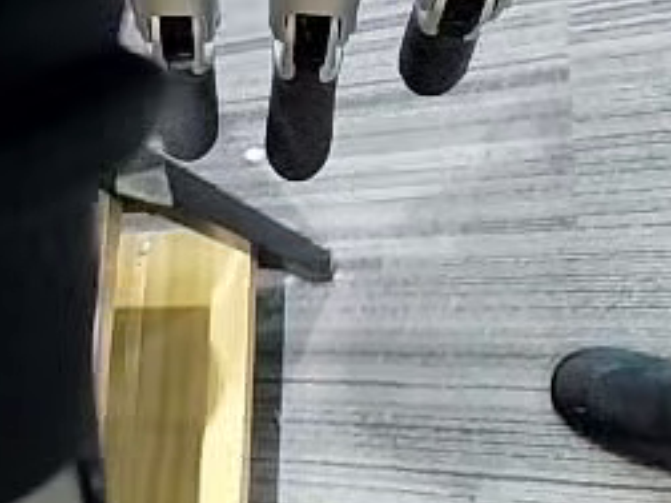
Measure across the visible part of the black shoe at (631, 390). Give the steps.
True span ≈ 6.5 cm
Endpoints: (612, 450), (644, 354)
Apparent span = √((644 - 612)² + (450 - 354)²) = 101 px
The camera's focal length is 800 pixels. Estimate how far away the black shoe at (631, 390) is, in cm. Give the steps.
Distance from the camera = focal length × true span / apparent span = 800 × 6.5 / 101 = 51.5 cm
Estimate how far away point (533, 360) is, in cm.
55.6
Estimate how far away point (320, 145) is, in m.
0.19
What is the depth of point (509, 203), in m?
0.59
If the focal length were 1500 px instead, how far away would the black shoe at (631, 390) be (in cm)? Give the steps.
Distance from the camera = focal length × true span / apparent span = 1500 × 6.5 / 101 = 96.5 cm
